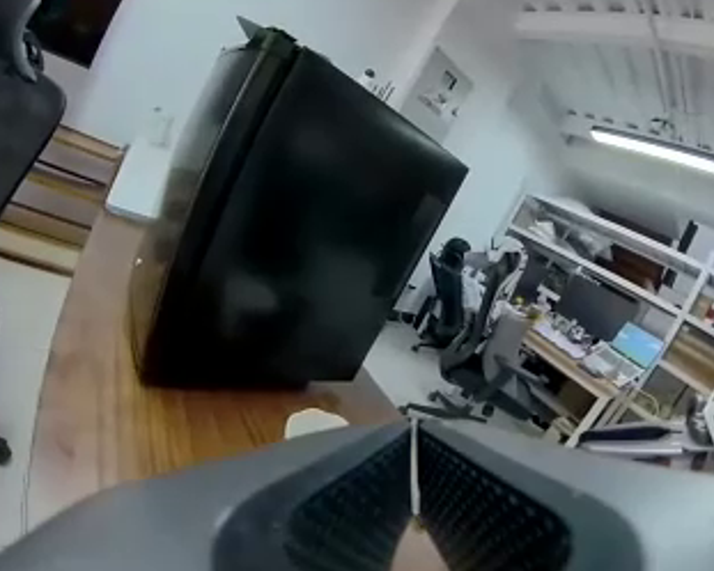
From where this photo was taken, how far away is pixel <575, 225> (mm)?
3389 millimeters
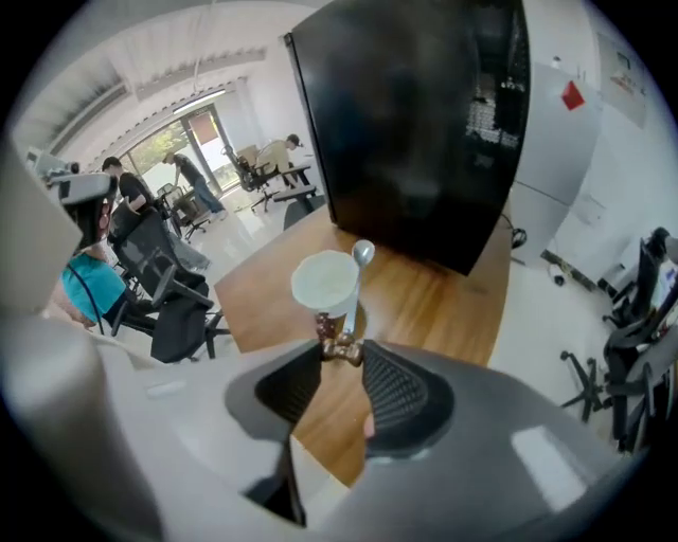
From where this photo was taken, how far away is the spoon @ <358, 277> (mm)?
220 millimeters
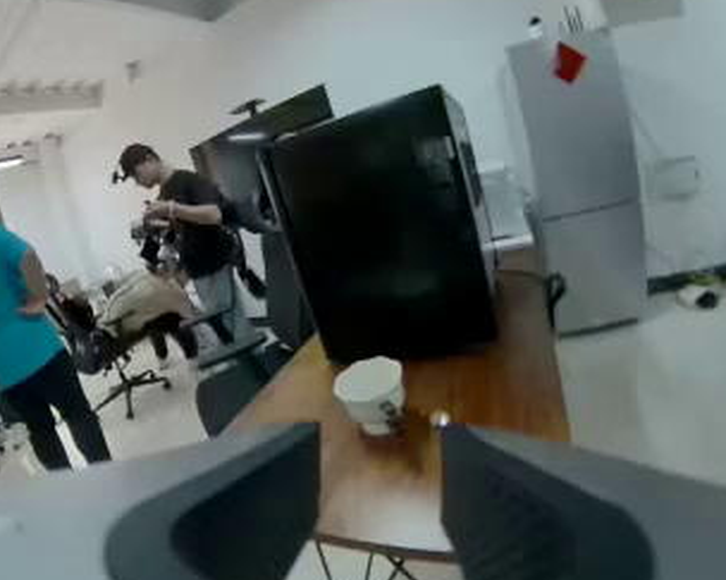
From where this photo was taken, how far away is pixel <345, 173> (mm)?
595 millimeters
